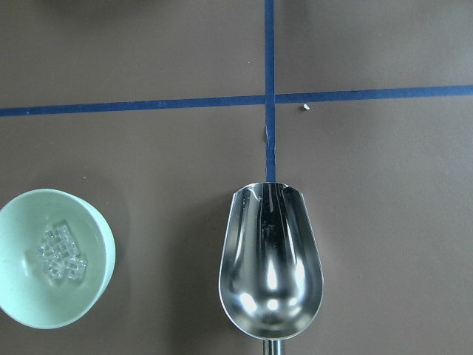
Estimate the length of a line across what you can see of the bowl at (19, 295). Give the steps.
Real span ≈ 13.4 cm
Edge pixels: (58, 190), (58, 328)
Span in pixels = 328 - 190 = 138 px
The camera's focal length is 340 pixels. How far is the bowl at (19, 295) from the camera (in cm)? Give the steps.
Distance from the camera = focal length × real span / span in pixels = 340 × 13.4 / 138 = 33.0 cm
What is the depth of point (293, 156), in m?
0.362
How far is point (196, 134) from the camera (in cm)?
37.8
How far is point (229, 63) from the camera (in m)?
0.376
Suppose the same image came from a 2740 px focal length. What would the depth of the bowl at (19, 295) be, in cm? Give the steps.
Distance from the camera = focal length × real span / span in pixels = 2740 × 13.4 / 138 = 266.1 cm
